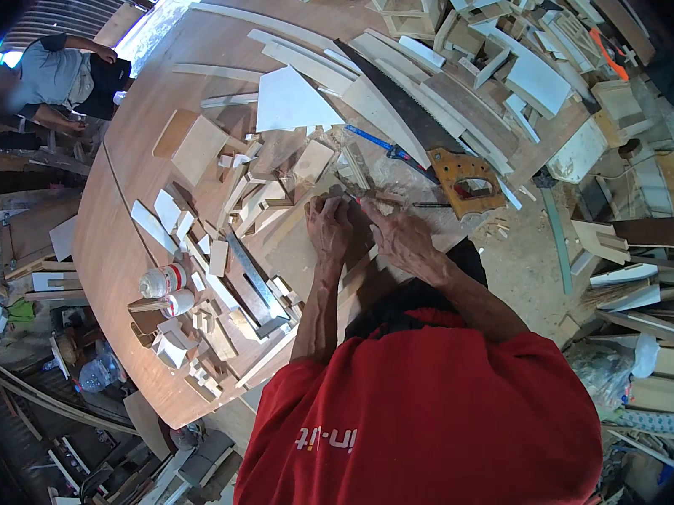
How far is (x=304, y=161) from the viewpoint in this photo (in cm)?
52.3

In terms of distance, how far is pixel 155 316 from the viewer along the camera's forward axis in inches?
26.24

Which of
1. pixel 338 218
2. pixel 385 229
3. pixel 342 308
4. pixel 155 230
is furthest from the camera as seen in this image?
pixel 155 230

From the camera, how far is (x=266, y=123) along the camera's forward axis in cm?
51.4

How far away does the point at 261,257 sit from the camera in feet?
1.912

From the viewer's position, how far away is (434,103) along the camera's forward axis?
0.405 metres

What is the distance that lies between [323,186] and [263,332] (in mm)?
375

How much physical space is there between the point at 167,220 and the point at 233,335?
36.8 centimetres

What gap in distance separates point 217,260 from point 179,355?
1.124 feet

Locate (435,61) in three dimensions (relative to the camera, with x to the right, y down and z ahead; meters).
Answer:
(0.211, -0.412, 0.414)

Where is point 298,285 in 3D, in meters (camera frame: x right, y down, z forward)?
(-0.084, 0.072, 0.561)

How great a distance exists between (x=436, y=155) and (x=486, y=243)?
95.0 centimetres

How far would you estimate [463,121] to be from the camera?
388 mm

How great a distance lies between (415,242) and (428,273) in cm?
5.1

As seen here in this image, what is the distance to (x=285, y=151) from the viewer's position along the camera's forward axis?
1.756ft

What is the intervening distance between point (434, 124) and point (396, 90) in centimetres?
9.6

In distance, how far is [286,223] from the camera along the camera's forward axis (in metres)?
0.552

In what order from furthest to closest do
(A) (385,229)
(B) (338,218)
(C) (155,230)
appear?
(C) (155,230)
(B) (338,218)
(A) (385,229)

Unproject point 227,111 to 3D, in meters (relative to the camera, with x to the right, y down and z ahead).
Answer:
(-0.281, -0.370, 0.558)

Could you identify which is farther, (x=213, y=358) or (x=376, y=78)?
(x=213, y=358)

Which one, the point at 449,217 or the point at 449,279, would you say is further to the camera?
the point at 449,217

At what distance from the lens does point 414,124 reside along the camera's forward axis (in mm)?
418

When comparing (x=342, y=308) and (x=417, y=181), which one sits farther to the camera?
(x=342, y=308)
